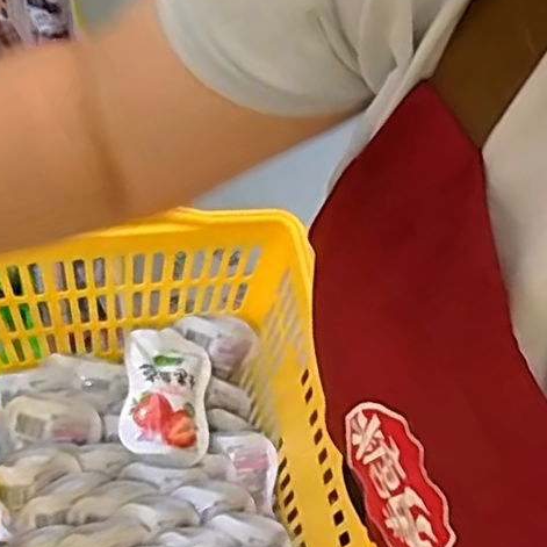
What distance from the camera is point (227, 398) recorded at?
687 mm

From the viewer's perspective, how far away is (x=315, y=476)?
0.551 meters

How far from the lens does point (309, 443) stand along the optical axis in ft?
1.823

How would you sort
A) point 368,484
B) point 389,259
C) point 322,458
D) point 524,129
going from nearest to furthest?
point 524,129 < point 389,259 < point 368,484 < point 322,458

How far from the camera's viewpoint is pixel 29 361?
671 millimetres

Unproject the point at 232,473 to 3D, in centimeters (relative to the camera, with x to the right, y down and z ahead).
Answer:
(-3.6, 18.2, 63.7)

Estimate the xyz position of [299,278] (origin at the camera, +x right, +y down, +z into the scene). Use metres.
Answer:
(0.021, 0.006, 0.599)

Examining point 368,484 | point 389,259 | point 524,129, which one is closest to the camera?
point 524,129

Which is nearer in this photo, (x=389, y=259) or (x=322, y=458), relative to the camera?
(x=389, y=259)

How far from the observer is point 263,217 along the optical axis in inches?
23.12

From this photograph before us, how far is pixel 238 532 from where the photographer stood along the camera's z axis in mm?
612

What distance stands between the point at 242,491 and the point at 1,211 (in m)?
0.388

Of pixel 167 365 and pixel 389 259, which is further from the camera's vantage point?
pixel 167 365

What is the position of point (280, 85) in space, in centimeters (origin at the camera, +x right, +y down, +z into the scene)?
(0.3, -7.4, 29.7)

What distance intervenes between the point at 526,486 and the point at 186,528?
420 mm

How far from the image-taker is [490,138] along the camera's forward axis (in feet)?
0.774

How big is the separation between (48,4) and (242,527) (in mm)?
1060

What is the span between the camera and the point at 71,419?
1.976ft

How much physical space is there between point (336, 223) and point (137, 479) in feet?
1.238

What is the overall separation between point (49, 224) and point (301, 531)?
1.201 ft

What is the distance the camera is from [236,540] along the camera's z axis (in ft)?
1.984

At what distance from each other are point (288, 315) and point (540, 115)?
1.346 ft

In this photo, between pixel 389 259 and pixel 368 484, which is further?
pixel 368 484
